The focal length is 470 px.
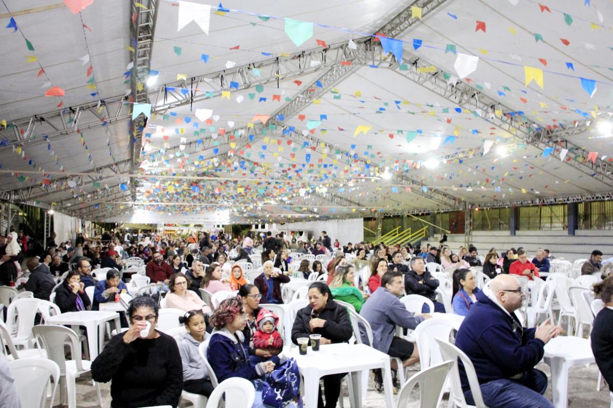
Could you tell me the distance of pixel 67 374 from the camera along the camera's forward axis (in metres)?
3.44

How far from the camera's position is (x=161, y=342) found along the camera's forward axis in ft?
8.30

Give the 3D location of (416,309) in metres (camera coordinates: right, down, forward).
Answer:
(1.17, 1.12, 5.02)

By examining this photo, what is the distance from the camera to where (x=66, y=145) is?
397 inches

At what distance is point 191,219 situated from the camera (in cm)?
3441

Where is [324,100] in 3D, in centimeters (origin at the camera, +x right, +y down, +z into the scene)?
(45, -253, 1154)

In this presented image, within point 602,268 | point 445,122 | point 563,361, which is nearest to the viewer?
point 563,361

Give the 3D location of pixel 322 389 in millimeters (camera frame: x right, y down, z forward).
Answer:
(138, 1641, 4172)

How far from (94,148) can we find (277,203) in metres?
15.9

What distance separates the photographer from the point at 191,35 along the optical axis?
6371mm

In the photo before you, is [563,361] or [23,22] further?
[23,22]

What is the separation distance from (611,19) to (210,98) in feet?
22.7

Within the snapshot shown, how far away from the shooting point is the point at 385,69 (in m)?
9.52

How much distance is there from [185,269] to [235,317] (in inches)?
262

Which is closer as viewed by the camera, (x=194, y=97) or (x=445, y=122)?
(x=194, y=97)

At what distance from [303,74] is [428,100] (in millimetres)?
2943

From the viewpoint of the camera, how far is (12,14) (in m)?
4.30

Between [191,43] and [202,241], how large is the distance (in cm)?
828

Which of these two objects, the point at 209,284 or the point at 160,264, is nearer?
the point at 209,284

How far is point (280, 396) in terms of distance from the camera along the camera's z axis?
8.67 feet

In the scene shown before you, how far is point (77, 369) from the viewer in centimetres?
358

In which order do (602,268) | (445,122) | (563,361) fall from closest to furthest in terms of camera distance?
(563,361) < (602,268) < (445,122)

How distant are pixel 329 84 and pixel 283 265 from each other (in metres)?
4.09
